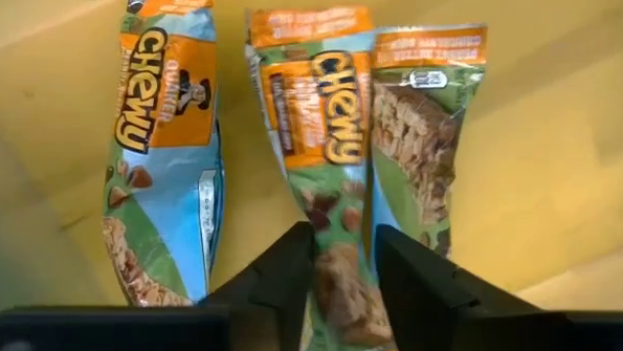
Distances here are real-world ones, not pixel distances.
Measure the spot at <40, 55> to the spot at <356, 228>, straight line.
Somewhere around 4.6 in.
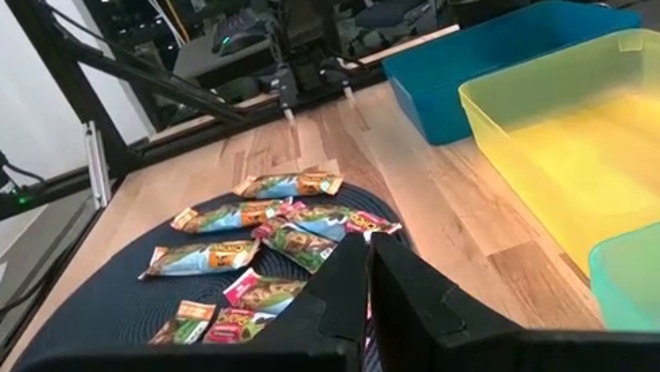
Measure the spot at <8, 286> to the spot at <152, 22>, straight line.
Somewhere around 85.7 in.
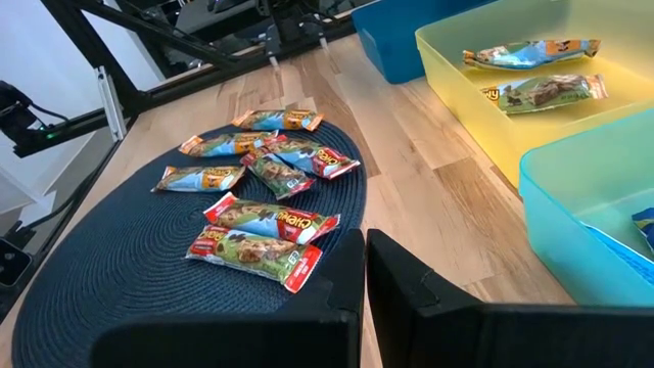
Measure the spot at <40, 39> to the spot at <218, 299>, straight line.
Somewhere around 133.5 in.
